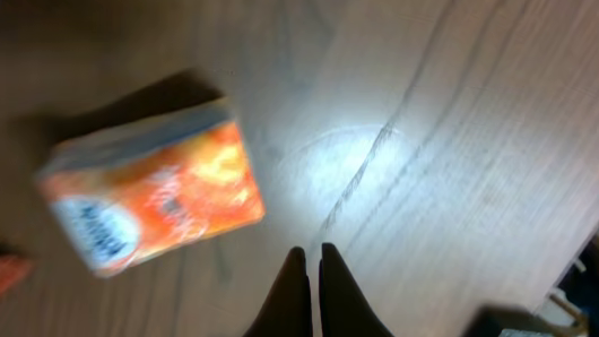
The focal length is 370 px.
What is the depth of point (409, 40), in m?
0.179
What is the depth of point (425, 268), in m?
0.244
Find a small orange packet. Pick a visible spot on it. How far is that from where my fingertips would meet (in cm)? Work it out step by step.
Where the fingertips would meet: at (303, 278), depth ≈ 9.5 cm
Small orange packet: at (147, 184), depth ≈ 13.7 cm
Ahead = object depth - fingertip depth = 13.7 - 9.5 = 4.2 cm
Right of the fingertips ≈ -5.8 cm
Down from the fingertips ≈ -1.9 cm
Straight-line distance = √(ahead² + right² + down²) = √(4.2² + (-5.8)² + (-1.9)²) = 7.4 cm
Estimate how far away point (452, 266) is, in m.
0.252
